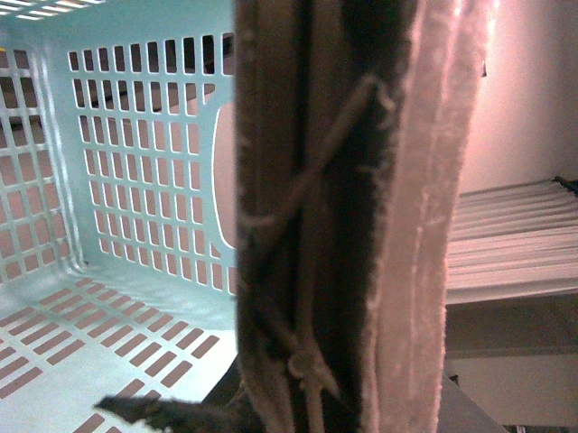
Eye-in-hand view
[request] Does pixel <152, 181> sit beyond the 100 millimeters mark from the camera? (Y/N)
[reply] Y
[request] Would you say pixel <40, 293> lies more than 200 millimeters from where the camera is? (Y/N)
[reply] Y
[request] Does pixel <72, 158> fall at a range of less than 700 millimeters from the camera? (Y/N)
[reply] Y
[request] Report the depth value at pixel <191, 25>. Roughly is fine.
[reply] 239 millimeters
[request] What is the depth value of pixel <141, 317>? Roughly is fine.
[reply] 303 millimeters
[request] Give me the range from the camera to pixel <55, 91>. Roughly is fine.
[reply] 305 millimeters
